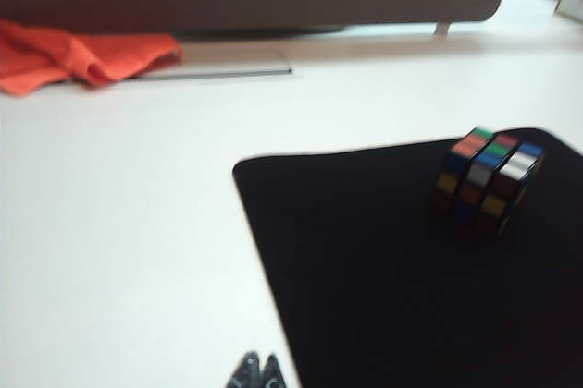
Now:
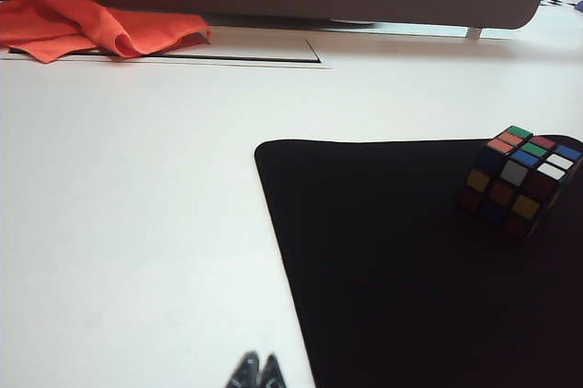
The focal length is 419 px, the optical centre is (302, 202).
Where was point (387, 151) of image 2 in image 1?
[361, 159]
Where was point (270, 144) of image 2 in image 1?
[247, 163]
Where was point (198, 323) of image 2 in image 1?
[187, 350]
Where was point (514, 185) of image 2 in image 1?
[480, 187]
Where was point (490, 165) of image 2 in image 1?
[456, 170]
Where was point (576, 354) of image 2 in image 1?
[547, 345]
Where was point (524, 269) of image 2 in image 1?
[496, 266]
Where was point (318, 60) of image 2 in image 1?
[290, 70]
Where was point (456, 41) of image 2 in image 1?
[426, 38]
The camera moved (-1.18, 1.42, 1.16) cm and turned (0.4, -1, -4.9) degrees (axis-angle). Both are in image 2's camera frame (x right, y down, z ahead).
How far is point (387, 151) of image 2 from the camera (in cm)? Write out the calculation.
In image 1: (361, 159)
Lens distortion: small
Corrected for the turn = (361, 159) rotated by (-0.4, 1, 4.9) degrees = (372, 167)
Parallax in y = 167 - 151 = 16 px
Pixels from centre = 167 - 202 = -35 px
Depth = (focal length × move down - pixels from centre × move ahead) / parallax = (419 × 1.42 - (-35) × 1.16) / 16 = (594.98 - (-40.6)) / 16 = 635.58 / 16 = 39.7 cm
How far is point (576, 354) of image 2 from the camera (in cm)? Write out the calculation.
In image 1: (547, 345)
Lens distortion: small
Corrected for the turn = (547, 345) rotated by (-0.4, 1, 4.9) degrees = (544, 371)
Parallax in x = 544 - 576 = -32 px
Pixels from centre = 544 - 302 = 242 px
Depth = (focal length × move right - pixels from centre × move ahead) / parallax = (419 × (-1.18) - 242 × 1.16) / (-32) = (-494.42 - 280.72) / (-32) = -775.14 / (-32) = 24.2 cm
